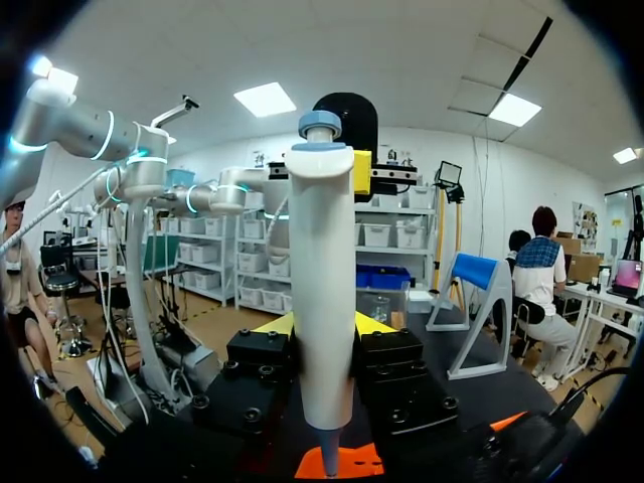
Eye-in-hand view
Input: Distance from camera to pixel (492, 228): does it exceed 4 feet?
Output: Yes.
Input: Distance from camera to pixel (362, 261): does it exceed 21 feet?
Output: No.
Input: Distance from camera to pixel (412, 98): does it exceed 3 feet?
Output: Yes.
Input: Distance from camera to pixel (283, 110): does it exceed 20 feet?
Output: No.
Input: Distance from camera to pixel (467, 383): does it exceed 2 feet?
Output: No.
